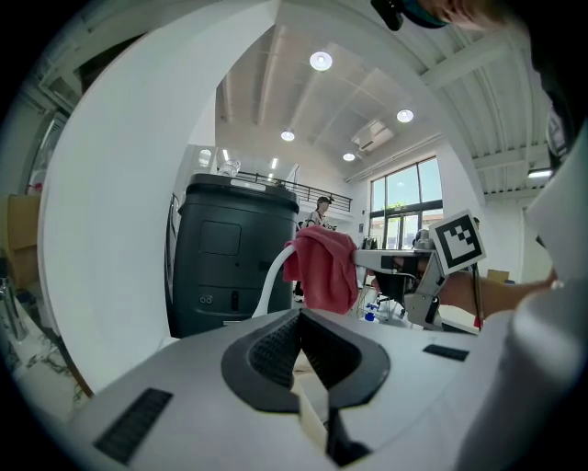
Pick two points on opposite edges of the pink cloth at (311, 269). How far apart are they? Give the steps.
Real span ≈ 12.7 cm
Edges: (284, 269), (355, 269)
Apparent span = 355 - 284 = 71 px
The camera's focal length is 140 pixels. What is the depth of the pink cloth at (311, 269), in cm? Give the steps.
Depth = focal length × real span / apparent span = 140 × 12.7 / 71 = 25.0 cm
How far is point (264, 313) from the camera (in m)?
0.225
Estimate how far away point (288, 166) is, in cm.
526.9
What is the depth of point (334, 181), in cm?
590.4
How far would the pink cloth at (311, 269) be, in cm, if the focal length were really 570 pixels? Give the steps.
Depth = focal length × real span / apparent span = 570 × 12.7 / 71 = 102.0 cm
